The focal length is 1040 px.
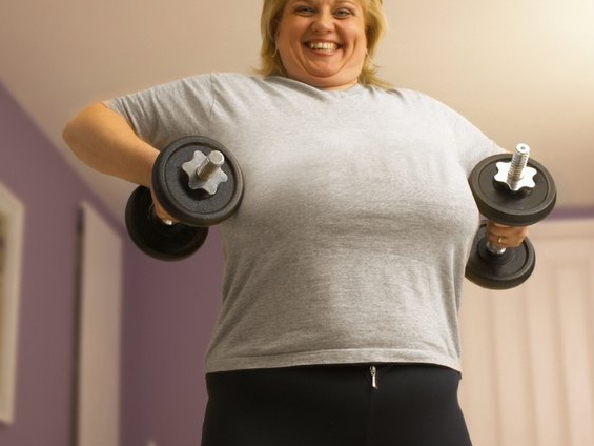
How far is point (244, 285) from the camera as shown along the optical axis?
1089 mm

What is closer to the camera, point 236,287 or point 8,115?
point 236,287

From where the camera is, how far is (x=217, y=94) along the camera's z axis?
117 cm

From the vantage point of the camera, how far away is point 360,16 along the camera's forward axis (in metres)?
1.26

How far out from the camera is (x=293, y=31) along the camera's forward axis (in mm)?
1232

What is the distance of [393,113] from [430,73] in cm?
298

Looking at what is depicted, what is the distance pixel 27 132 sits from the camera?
14.2ft

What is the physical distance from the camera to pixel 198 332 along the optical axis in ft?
18.1

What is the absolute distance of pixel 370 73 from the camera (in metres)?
1.33

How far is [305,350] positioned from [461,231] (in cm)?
22

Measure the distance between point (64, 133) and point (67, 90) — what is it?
9.92 ft

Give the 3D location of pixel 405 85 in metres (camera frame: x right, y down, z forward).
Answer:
(0.44, -0.56, 4.26)

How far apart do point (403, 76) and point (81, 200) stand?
182 cm

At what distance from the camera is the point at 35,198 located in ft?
14.5

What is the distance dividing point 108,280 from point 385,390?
4.44 metres

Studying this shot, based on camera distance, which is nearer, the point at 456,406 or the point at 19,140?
the point at 456,406

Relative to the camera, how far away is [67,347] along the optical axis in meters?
4.79

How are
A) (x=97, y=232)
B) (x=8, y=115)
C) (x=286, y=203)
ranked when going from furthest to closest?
1. (x=97, y=232)
2. (x=8, y=115)
3. (x=286, y=203)

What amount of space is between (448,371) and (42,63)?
10.2ft

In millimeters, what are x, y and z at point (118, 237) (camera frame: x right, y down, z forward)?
(-969, 77, 5631)

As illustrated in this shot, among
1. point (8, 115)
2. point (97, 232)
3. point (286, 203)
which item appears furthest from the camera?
point (97, 232)

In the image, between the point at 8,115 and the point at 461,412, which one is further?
the point at 8,115

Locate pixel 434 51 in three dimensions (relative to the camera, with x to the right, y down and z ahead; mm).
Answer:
(515, -643, 3905)
